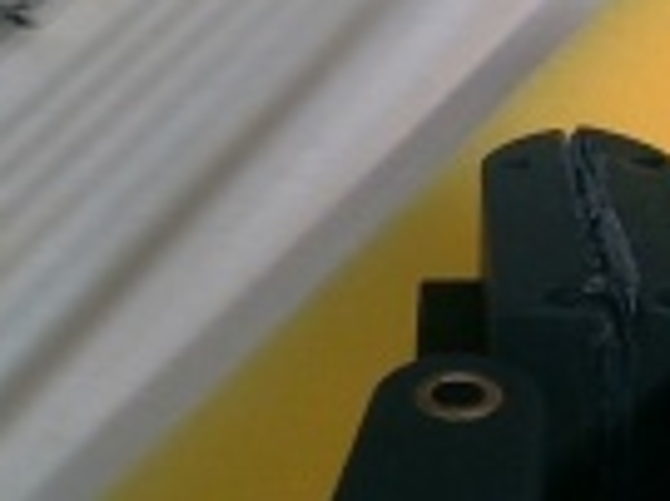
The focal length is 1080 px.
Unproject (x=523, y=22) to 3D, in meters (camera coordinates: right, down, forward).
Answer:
(0.027, -0.033, 0.152)

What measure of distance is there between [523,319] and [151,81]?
0.086 meters

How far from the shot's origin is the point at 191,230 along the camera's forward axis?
0.143 metres

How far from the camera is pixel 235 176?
145mm

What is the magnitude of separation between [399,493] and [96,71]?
101mm

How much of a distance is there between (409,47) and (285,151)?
23mm

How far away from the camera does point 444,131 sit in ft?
0.482

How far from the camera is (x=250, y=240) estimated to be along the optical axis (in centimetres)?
14.3

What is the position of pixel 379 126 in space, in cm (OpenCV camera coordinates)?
(0.6, -1.7, 14.7)

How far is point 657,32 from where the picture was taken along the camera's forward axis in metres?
0.146

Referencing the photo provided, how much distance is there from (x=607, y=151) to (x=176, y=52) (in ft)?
0.228

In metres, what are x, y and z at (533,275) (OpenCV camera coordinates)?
(0.015, 0.002, 0.082)

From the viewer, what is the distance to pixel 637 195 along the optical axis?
92 millimetres

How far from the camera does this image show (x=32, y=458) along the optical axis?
0.443 feet

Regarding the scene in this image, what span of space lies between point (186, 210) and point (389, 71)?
3.4 centimetres

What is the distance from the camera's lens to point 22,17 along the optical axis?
0.497 ft

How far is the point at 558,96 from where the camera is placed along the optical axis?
5.62 inches

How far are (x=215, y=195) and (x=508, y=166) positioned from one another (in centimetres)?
5.4
